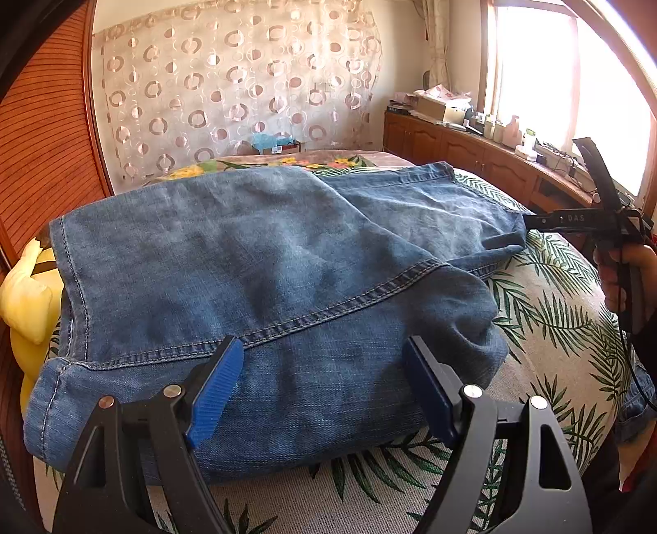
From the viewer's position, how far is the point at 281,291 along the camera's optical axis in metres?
0.141

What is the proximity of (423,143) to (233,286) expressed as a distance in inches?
73.77

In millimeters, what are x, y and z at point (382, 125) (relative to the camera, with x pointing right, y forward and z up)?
(509, 1850, 1286)

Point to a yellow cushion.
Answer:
[29,296]

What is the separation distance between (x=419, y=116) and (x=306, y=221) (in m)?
1.887

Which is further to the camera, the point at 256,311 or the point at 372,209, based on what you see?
the point at 372,209

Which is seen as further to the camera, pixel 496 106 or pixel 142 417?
pixel 496 106

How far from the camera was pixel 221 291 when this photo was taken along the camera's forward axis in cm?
14.2

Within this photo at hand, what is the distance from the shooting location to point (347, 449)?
84mm

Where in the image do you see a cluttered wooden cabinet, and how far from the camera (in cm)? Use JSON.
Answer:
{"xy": [472, 152], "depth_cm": 121.3}

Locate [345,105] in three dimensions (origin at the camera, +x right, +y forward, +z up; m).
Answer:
(0.182, 1.669, 1.343)

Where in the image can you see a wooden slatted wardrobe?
(45, 123)

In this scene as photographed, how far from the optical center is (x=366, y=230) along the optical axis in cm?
18.9

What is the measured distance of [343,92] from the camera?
1595 millimetres

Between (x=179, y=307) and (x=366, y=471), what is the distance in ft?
0.432

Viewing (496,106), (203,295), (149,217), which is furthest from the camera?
(496,106)

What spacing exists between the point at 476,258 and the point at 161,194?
0.860 ft

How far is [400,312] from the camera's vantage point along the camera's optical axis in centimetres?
13.1

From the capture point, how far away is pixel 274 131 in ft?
5.559

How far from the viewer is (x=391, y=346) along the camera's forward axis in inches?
4.51
